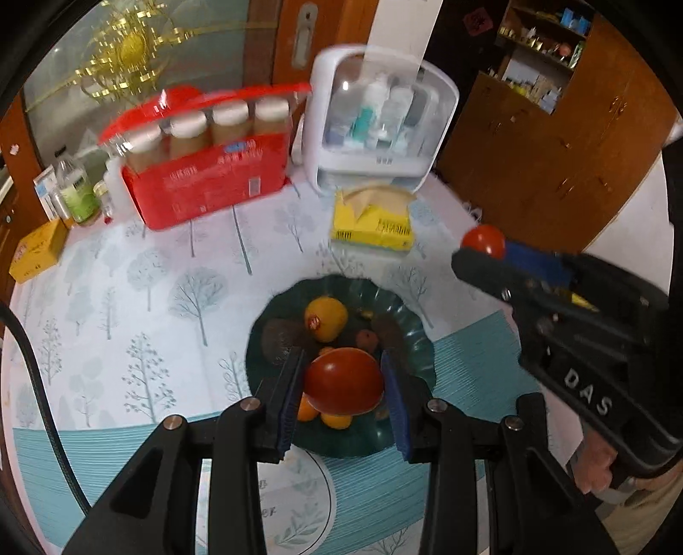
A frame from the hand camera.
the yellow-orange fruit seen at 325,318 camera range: 298 mm.
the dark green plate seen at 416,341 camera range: 332 mm.
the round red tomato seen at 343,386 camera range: 101 mm.
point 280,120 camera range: 330 mm.
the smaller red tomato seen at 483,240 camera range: 118 mm.
